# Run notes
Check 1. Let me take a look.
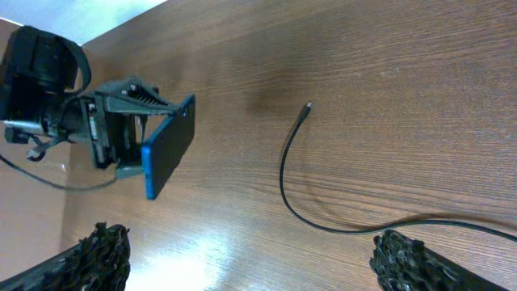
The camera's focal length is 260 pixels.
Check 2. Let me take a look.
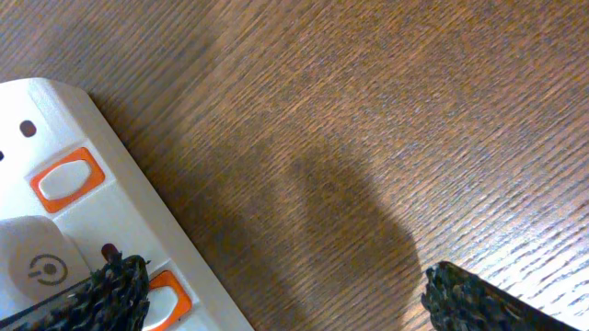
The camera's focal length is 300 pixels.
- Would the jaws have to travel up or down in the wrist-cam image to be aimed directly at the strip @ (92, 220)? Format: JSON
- {"value": "up"}
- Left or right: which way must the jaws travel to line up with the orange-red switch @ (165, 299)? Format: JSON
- {"value": "left"}
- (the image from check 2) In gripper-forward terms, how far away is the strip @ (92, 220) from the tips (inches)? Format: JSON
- {"value_in": 0.4}
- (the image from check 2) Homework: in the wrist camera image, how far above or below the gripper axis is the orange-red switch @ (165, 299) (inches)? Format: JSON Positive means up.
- {"up_in": -0.4}
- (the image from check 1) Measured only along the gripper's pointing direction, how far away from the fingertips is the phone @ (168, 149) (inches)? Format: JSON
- {"value_in": 7.7}
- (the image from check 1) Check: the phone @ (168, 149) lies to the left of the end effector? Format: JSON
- {"value": true}
